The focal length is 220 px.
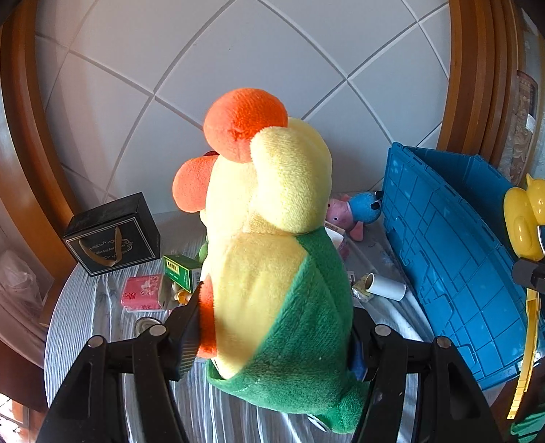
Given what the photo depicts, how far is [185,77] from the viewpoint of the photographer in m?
0.514

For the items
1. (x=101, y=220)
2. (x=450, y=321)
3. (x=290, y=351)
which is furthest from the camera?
(x=101, y=220)

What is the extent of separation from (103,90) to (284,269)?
782mm

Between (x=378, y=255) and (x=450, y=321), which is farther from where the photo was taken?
(x=378, y=255)

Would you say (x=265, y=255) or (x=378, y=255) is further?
(x=378, y=255)

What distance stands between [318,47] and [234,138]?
0.657 m

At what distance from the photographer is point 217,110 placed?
0.085 meters

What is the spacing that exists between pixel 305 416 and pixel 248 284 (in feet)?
1.340

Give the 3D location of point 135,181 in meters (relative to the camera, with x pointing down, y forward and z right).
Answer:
(-0.147, 0.688, -0.491)

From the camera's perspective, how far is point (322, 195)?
91 millimetres

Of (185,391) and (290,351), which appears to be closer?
(290,351)

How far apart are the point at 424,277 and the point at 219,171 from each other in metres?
0.477

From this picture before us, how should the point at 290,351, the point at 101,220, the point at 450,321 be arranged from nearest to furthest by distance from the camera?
the point at 290,351, the point at 450,321, the point at 101,220

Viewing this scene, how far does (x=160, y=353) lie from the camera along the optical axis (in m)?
0.063

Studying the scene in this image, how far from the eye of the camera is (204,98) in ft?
1.866

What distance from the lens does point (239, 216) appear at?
0.303ft

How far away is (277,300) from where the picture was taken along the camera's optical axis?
0.250ft

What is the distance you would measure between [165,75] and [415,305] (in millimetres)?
924

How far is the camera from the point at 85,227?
0.456 metres

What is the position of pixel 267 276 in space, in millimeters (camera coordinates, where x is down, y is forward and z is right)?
(20, 80, -2)

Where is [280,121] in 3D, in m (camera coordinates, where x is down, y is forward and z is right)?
(-0.043, 0.090, 0.003)

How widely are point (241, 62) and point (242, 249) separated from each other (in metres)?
0.637

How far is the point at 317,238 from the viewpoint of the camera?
92 millimetres
